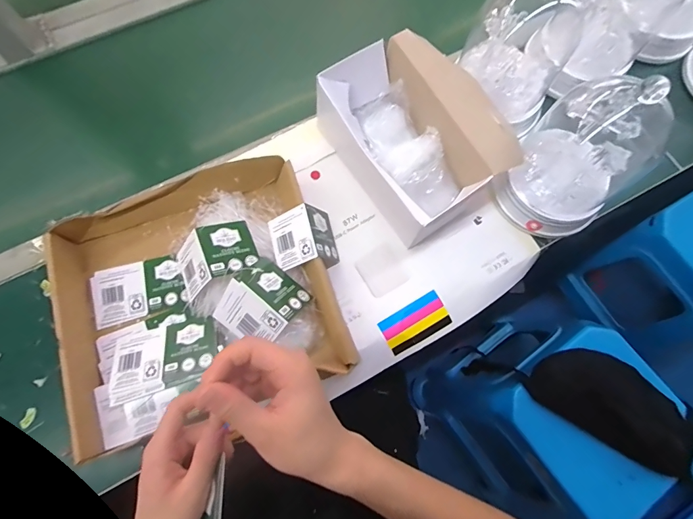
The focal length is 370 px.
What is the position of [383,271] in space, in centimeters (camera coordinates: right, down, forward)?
(5.0, 1.6, 50.6)

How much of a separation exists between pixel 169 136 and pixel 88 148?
14.9 centimetres

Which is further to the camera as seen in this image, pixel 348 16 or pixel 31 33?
pixel 348 16

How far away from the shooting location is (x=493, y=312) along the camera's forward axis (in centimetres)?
128.1

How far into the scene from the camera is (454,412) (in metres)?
1.002

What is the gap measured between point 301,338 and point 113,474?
0.877 feet

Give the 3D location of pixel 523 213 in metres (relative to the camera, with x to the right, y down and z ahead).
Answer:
(0.238, -0.062, 0.503)

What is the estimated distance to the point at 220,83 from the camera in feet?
2.489

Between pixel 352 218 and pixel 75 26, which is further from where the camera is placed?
pixel 75 26

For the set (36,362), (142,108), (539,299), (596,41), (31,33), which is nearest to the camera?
(36,362)

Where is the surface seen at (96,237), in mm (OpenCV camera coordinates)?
(-331, -29, 496)

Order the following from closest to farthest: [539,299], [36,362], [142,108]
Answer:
[36,362] → [142,108] → [539,299]

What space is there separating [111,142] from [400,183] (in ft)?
2.021

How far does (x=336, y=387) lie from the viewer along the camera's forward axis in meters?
0.480

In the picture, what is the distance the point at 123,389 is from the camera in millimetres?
425

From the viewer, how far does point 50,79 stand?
0.627 meters

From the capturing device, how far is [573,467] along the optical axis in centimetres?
69.4

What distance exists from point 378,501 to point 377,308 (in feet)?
0.767

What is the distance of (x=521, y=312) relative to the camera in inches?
46.46

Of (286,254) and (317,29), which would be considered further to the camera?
(317,29)

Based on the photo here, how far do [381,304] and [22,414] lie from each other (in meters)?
0.449

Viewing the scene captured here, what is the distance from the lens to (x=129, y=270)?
0.487 metres

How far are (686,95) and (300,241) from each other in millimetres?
686
